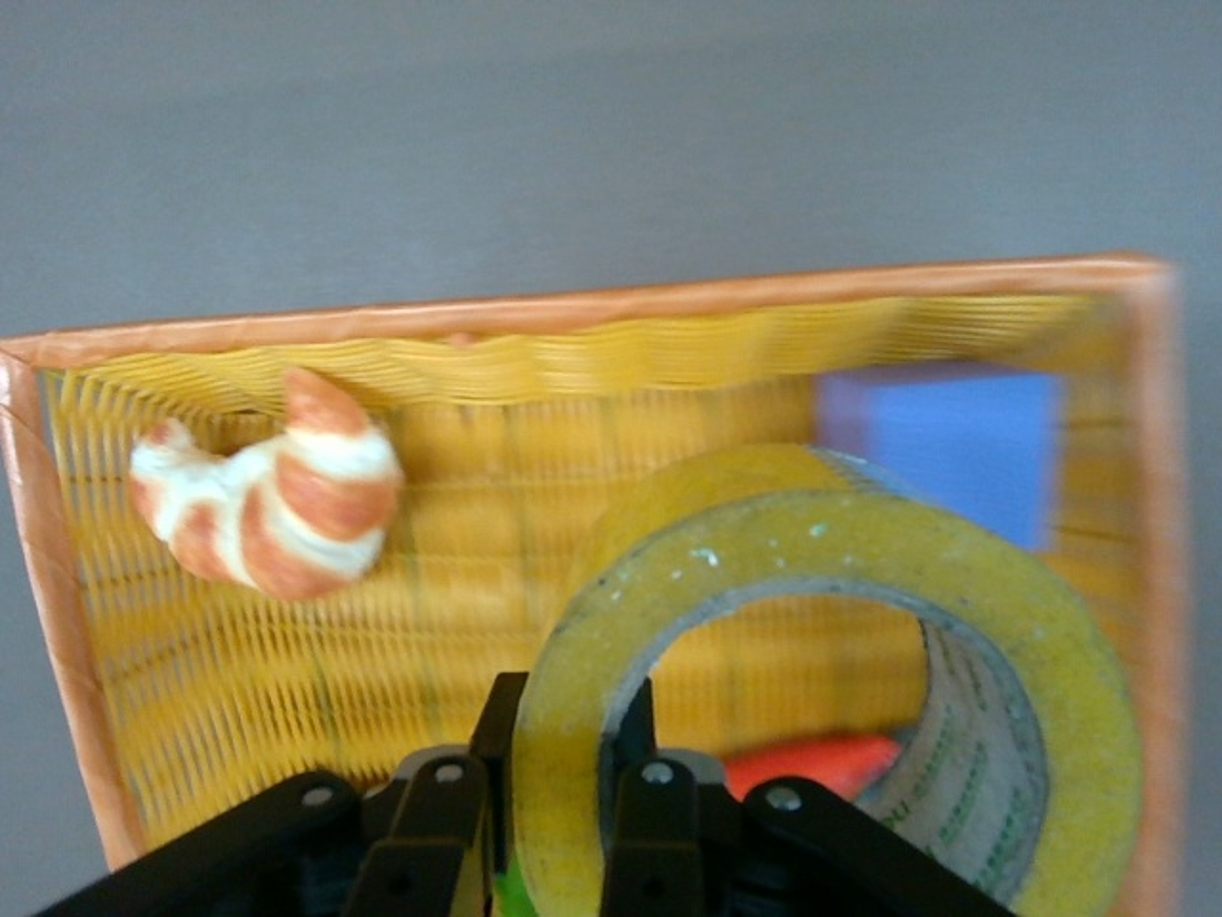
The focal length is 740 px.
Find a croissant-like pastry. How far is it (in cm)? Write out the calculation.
Pixel: (270, 488)
Opposite edges: (161, 540), (394, 449)
Span in the image = √((394 − 161)² + (540 − 449)²) = 250 px
Real span ≈ 9.6 cm
Distance from the camera = focal length × real span / span in the image = 740 × 9.6 / 250 = 28.4 cm
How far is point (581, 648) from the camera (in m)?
0.126
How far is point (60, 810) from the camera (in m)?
0.350
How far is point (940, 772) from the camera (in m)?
0.165
